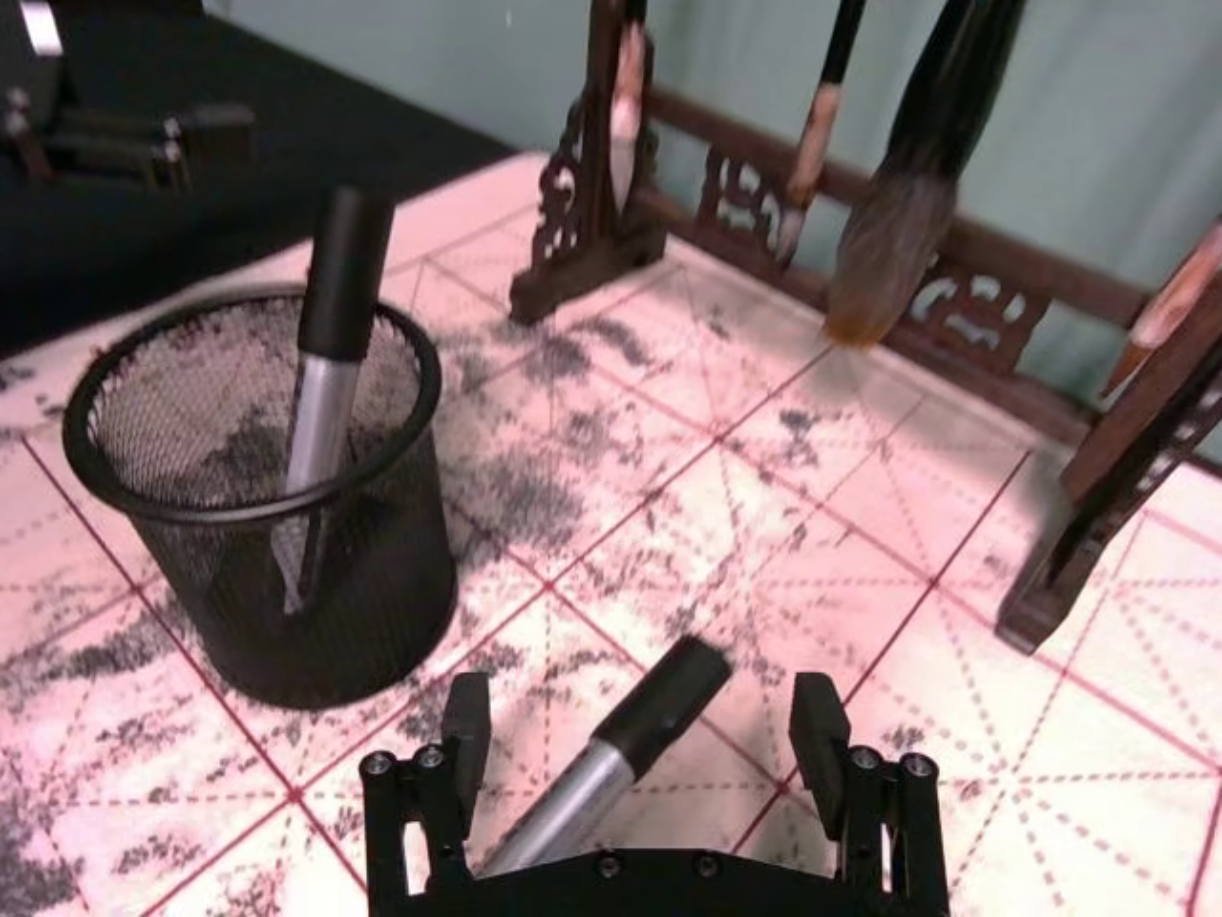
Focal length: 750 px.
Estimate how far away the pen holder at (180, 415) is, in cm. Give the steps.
True size: about 12.7 cm
Edges: (183, 310), (428, 652)
Size in pixels = sqrt((428 - 183)^2 + (652 - 310)^2) = 421 px
Distance from the camera = focal length * true size / size in pixels = 750 * 12.7 / 421 = 22.6 cm
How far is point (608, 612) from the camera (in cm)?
26.1
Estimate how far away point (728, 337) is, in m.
0.37
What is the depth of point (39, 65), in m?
0.24
